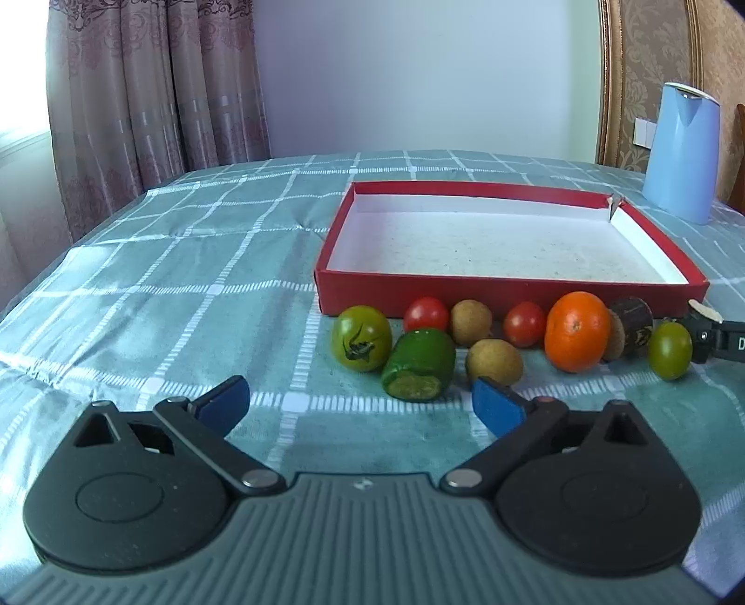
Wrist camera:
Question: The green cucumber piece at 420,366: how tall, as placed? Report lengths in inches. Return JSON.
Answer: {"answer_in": 1.1}

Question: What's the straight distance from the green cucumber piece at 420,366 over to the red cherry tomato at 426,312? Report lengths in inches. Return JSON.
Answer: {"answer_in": 1.9}

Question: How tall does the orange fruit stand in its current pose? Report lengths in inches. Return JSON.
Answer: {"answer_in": 1.5}

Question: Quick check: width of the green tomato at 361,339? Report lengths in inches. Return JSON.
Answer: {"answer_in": 1.2}

